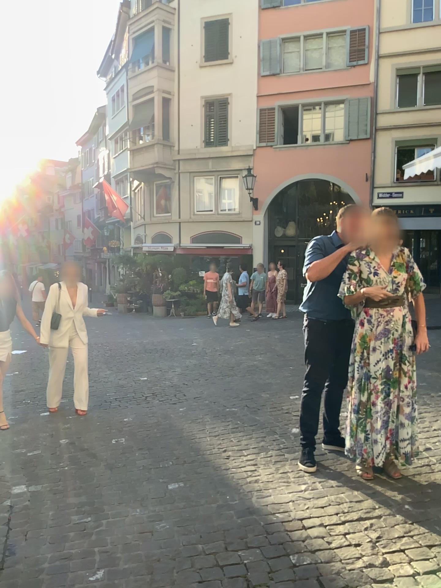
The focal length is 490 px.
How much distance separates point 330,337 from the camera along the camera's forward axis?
11.4ft

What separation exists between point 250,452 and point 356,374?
3.54 feet

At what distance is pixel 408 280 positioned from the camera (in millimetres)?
3211

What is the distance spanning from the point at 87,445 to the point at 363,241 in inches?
107

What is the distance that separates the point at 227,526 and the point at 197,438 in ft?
4.76

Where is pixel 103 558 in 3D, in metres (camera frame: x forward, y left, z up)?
(2.38, 0.57, -1.32)

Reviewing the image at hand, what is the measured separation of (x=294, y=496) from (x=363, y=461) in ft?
1.82

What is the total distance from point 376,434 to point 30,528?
2178 mm

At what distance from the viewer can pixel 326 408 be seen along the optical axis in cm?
369

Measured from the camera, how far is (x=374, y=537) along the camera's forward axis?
249 centimetres

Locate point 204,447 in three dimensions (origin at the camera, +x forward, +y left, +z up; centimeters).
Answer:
(387, 12, -127)

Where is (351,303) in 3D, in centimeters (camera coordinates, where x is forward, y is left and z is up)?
(327, -88, -10)

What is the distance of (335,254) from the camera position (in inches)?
128

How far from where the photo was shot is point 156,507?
9.51 ft

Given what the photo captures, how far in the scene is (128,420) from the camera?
185 inches

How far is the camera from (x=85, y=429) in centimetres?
448

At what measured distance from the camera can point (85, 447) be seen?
157 inches
